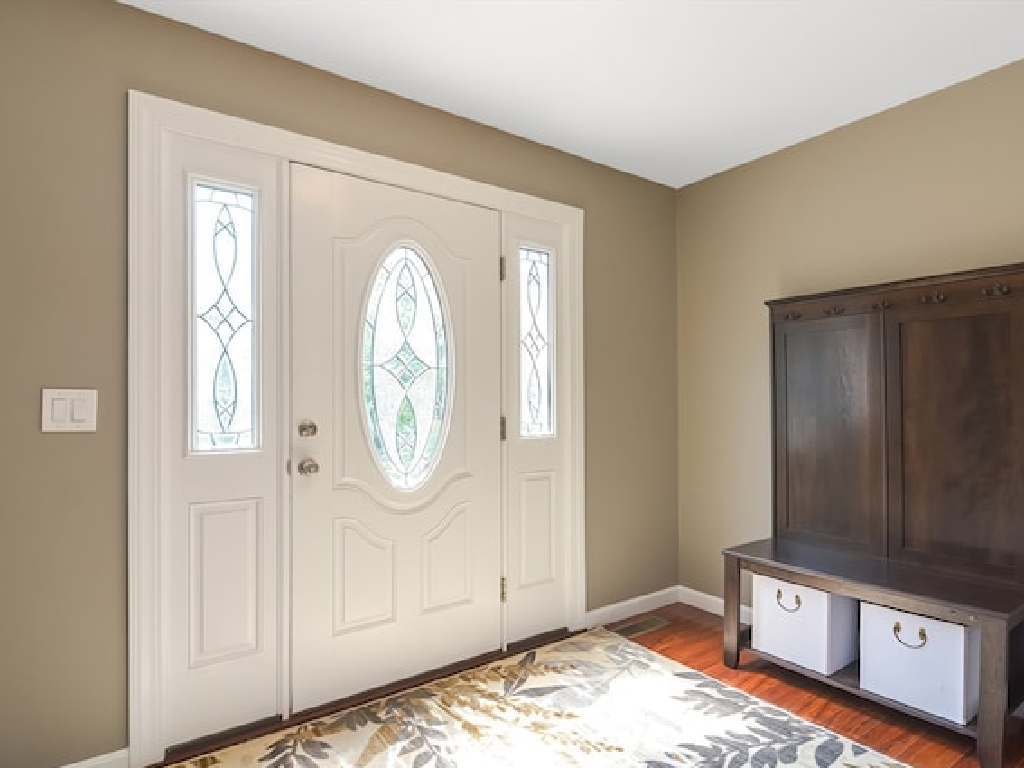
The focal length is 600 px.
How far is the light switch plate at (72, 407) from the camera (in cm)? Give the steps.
Endpoints: (41, 410), (97, 410)
Physical span: about 17.6 cm
Span in the image = 97 - 41 = 56 px
Depth = focal length * physical span / span in the image = 600 * 17.6 / 56 = 188.6 cm
